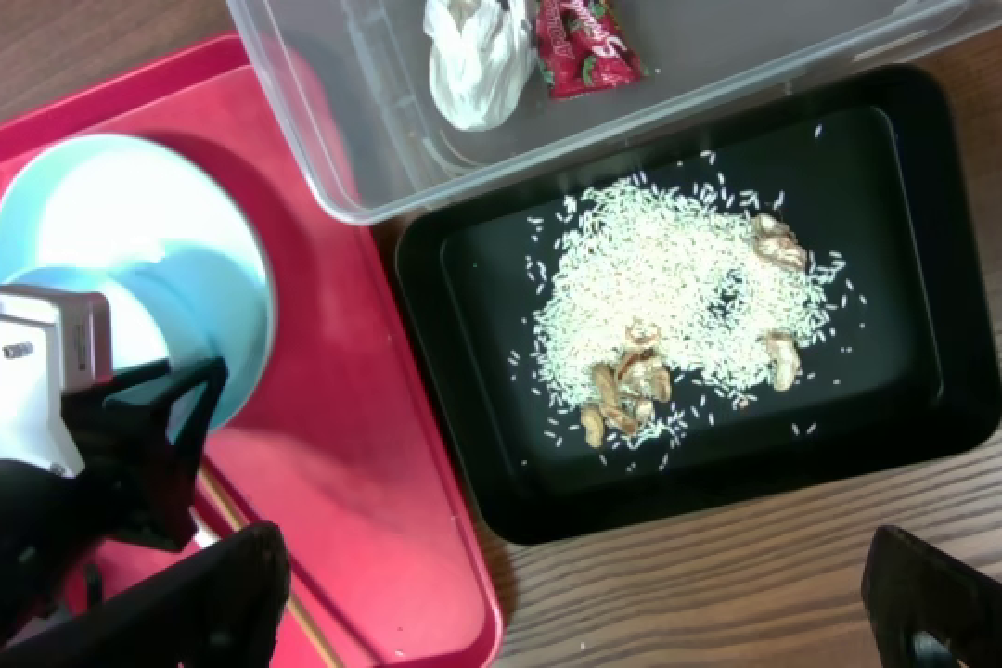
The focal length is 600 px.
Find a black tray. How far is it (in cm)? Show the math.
Location: (867, 177)
Edge pixels: (423, 371), (975, 248)
Size in pixels = sqrt((975 - 423)^2 + (371 - 248)^2) = 566 px
True size: about 27.6 cm
Distance = focal length * true size / size in pixels = 600 * 27.6 / 566 = 29.3 cm
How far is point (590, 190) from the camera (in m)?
0.325
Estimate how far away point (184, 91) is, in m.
0.344
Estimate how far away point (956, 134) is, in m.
0.265
